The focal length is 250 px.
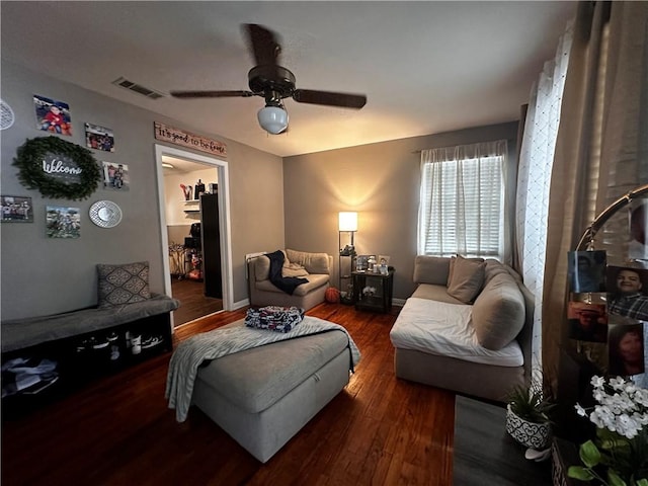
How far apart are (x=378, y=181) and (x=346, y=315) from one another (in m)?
2.08

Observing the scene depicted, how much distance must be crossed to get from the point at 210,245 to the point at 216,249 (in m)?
0.18

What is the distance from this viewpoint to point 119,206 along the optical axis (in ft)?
8.31

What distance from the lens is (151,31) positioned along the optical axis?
1604 mm

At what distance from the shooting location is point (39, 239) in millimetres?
2061

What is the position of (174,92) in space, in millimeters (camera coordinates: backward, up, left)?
(-1725, 1028, 1021)

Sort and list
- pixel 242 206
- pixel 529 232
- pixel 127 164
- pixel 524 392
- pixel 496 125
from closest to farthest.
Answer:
pixel 524 392
pixel 529 232
pixel 127 164
pixel 496 125
pixel 242 206

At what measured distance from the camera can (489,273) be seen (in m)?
2.66

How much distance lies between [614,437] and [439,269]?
288cm

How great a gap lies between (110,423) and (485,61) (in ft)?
12.1

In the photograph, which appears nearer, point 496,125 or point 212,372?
point 212,372

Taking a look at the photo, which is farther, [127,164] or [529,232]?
[127,164]

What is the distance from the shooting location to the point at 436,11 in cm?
145

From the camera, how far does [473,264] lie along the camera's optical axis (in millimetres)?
2828

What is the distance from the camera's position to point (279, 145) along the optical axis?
3955mm

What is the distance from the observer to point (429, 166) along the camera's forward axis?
11.6 feet

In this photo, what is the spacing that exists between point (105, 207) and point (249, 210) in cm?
186

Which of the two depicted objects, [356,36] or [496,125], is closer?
[356,36]

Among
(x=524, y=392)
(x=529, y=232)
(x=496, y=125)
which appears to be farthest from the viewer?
(x=496, y=125)

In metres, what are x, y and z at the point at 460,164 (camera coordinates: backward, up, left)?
(-3.33, 1.04, -1.80)

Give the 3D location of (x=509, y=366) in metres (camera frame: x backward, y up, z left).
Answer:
(-1.72, -0.84, -1.27)

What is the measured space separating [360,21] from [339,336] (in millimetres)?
2068

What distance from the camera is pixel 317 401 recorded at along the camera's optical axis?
1.65 metres
